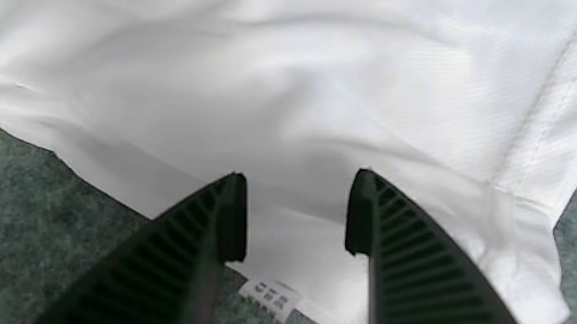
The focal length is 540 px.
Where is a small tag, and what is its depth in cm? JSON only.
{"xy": [271, 292], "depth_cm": 15.7}
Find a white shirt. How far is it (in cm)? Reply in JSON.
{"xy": [281, 18], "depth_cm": 19.1}
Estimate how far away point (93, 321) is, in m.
0.082
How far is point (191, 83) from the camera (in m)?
0.176
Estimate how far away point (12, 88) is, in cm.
17.7
